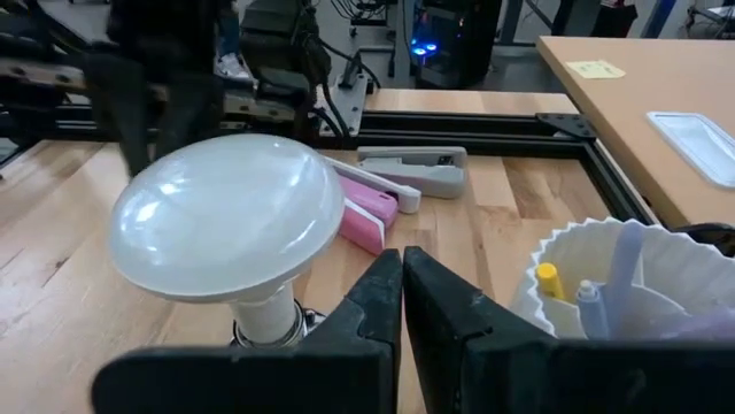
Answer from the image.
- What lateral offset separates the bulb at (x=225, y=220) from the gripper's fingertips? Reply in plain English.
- Measured sideways from the fingers, the position of the bulb at (x=225, y=220) is 0.064 m left.
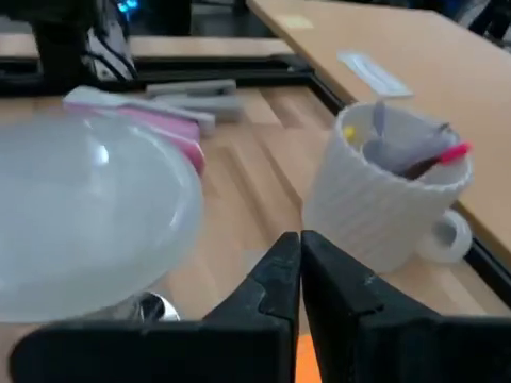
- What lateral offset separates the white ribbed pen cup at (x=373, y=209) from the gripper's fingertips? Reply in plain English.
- Measured sideways from the fingers, the position of the white ribbed pen cup at (x=373, y=209) is 0.068 m right.
